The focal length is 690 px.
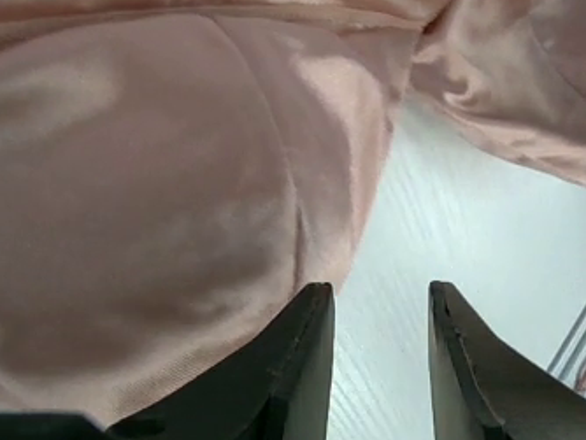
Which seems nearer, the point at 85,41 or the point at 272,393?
the point at 272,393

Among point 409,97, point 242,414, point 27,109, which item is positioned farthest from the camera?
point 409,97

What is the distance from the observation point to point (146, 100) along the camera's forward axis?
0.162 meters

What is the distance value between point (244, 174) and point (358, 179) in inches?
1.53

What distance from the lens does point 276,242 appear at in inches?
7.17

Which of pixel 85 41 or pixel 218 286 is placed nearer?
pixel 85 41

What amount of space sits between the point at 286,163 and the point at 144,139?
3.7 cm

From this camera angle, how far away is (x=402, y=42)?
20.6 cm

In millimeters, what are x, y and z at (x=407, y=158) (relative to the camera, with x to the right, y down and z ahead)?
(41, -22, 241)

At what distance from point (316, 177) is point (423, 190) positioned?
77 millimetres

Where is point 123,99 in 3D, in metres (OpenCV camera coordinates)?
(-0.038, -0.027, 0.159)

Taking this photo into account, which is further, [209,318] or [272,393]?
[209,318]

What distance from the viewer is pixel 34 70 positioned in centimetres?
14.3

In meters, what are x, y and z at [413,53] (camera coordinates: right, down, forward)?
(0.038, -0.052, 0.210)

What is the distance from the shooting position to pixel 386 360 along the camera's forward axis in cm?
26.1

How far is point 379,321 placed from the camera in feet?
0.826

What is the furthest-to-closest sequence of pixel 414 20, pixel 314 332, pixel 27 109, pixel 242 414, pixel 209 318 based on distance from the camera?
pixel 414 20
pixel 209 318
pixel 27 109
pixel 314 332
pixel 242 414

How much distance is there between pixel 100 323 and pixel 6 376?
2.2 cm

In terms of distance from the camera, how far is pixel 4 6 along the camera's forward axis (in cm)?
13.7

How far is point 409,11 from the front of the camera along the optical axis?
0.204m

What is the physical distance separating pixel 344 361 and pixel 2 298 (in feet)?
0.414

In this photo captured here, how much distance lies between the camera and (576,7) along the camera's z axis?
0.250 m

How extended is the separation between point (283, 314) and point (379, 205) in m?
0.119
